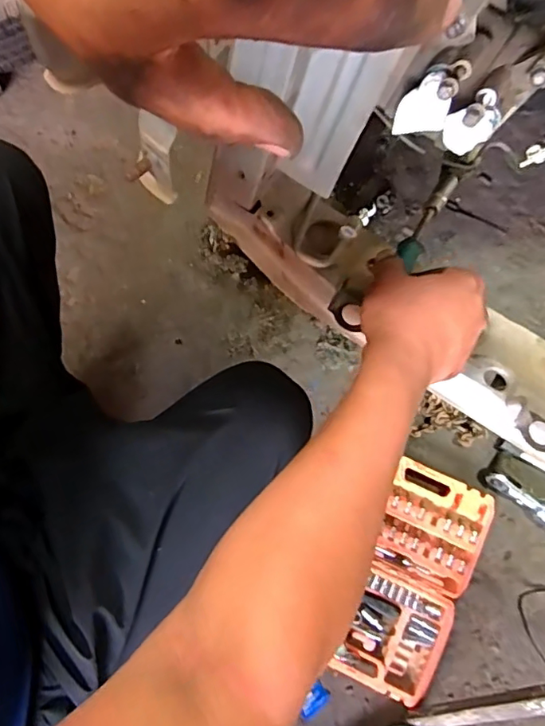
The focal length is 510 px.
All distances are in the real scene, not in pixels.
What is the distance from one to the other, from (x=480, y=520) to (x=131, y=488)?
28.87 inches

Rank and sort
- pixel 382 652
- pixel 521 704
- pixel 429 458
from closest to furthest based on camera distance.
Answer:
pixel 521 704 < pixel 382 652 < pixel 429 458

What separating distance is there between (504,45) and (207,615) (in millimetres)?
505

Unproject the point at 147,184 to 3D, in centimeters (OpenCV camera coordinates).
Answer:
(-9.0, -12.3, 34.8)

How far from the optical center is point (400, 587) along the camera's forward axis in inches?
37.25

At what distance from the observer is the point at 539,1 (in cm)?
52.6

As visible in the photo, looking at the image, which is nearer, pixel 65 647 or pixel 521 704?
pixel 65 647

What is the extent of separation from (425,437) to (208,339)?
45.8 centimetres

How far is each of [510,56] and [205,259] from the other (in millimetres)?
679

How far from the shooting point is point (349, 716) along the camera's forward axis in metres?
0.899

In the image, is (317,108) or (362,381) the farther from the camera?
(317,108)

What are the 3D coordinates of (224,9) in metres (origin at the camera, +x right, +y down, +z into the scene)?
(-0.013, -0.086, 0.128)

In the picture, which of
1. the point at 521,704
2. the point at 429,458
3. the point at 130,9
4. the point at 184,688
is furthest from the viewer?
the point at 429,458

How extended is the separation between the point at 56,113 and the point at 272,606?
3.843 ft

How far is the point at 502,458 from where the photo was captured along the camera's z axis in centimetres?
103.5

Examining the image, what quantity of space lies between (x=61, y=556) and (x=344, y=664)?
2.152ft

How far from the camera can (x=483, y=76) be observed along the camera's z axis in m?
0.480

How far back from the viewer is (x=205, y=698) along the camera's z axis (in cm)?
25.5

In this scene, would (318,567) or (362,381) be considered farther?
(362,381)

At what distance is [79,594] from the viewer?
0.427 metres

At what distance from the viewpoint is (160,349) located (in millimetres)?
995

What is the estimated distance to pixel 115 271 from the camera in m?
1.027

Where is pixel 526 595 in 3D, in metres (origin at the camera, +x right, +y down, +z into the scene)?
(0.438, 0.422, 0.999)
